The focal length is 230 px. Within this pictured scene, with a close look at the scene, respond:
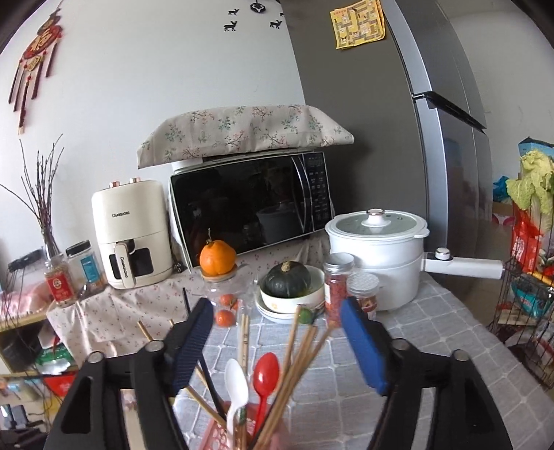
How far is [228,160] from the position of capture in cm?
54.1

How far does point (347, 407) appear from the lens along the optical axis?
0.751 ft

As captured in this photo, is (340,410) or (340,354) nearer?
(340,410)

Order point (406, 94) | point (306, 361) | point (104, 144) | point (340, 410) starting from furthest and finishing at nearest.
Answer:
point (104, 144) > point (406, 94) > point (340, 410) > point (306, 361)

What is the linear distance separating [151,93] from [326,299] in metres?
0.946

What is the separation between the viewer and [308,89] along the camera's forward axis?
88.5 centimetres

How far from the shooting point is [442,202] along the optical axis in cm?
49.4

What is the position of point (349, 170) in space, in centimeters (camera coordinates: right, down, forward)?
(27.4, -21.1, 81.2)

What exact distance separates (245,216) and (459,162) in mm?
681

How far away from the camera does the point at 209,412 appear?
0.522 feet

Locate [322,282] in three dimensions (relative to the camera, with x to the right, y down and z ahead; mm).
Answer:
(100, 126, 478)

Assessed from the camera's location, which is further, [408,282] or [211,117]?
[211,117]

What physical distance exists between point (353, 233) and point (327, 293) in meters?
0.126

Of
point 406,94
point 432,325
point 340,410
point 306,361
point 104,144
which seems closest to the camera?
point 306,361

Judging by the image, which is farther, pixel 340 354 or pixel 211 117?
pixel 211 117

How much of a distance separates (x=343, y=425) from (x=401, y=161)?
26.37 inches

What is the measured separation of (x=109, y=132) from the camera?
2.093 ft

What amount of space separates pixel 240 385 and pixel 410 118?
2.331ft

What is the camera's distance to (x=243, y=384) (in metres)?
0.164

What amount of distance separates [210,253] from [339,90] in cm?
73.9

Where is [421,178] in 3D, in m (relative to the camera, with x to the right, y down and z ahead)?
(0.414, -0.143, 0.541)

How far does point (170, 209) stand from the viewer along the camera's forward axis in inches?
21.89

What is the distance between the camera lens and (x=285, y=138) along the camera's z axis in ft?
1.874
